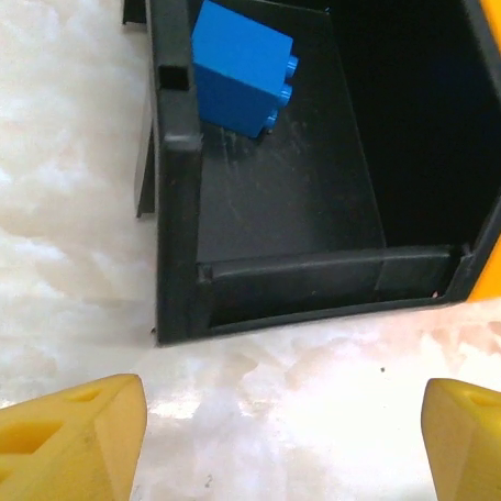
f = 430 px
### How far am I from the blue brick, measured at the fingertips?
The straight-line distance between the gripper tips and the blue brick is 12.4 centimeters.

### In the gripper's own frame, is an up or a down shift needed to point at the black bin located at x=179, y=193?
In the end effector's frame, the vertical direction toward the black bin located at x=179, y=193 is up.

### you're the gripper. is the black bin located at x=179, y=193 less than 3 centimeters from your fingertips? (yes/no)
No

